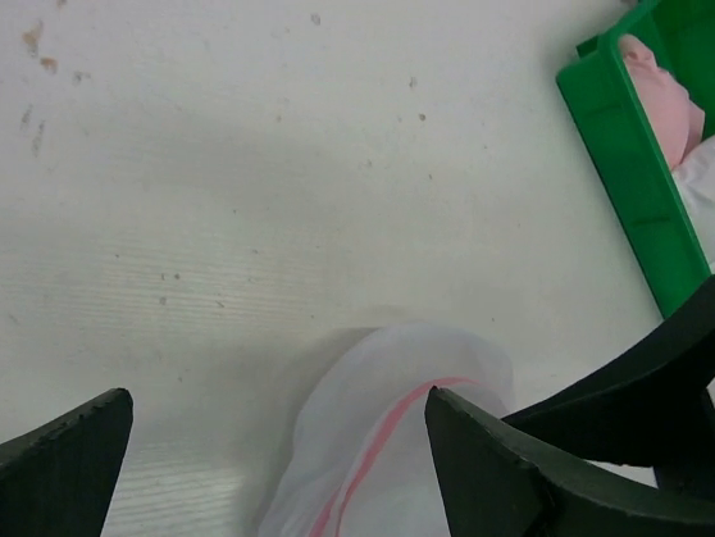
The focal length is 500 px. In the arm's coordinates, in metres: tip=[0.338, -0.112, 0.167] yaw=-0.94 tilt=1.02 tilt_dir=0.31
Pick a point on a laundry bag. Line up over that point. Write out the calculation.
Laundry bag: pixel (354, 535)
Where the gripper would land: (171, 377)
Offset right in the picture: about 0.116 m
Offset up in the picture: about -0.101 m
Picture right, in the arm's axes = (cos(yaw), sin(yaw)) = (cos(-0.94), sin(-0.94)) = (0.590, -0.808)
Picture up, in the arm's axes = (-sin(yaw), cos(yaw)) = (0.808, 0.590)
Move = offset right * picture right + offset up * picture up = 0.116 * (0.590, -0.808) + (-0.101) * (0.808, 0.590) = (-0.013, -0.153) m
Goal = tip + move = (0.338, -0.112) + (-0.013, -0.153) = (0.325, -0.265) m
Length of the move = sqrt((-0.013)^2 + (-0.153)^2) = 0.154 m
Lined up to begin with (within 0.02 m)? 0.154 >= 0.02, so no
